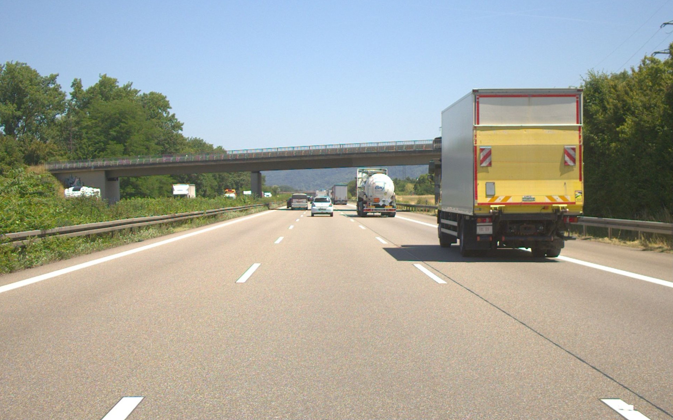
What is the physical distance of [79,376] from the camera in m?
9.90

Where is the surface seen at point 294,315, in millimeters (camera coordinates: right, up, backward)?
(-528, -1310, -15105)

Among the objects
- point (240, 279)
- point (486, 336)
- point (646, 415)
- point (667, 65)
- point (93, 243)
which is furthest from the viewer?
point (667, 65)

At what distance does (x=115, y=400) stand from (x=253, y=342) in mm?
3524

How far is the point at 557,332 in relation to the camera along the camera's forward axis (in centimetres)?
1338

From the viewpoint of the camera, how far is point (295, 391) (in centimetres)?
936

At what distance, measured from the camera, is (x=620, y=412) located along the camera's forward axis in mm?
8418

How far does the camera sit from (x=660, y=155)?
46045mm

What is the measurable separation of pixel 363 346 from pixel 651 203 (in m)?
37.2

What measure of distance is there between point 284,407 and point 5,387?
2335 mm

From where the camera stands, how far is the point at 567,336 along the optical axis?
13.0 m

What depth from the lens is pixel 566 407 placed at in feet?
28.1

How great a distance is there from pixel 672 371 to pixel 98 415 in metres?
5.01

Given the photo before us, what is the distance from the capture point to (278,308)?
16003mm

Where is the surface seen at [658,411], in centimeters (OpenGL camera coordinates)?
(227, -141, -851)

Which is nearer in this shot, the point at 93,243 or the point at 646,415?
the point at 646,415

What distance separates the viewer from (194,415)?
27.0ft

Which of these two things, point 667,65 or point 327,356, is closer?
point 327,356

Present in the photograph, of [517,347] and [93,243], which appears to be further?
[93,243]

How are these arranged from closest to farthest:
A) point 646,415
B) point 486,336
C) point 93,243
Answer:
1. point 646,415
2. point 486,336
3. point 93,243

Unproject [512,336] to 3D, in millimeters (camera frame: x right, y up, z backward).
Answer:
(1887, -1357, -12944)

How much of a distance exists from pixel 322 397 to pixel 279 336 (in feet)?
12.7

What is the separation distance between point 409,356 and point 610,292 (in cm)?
854
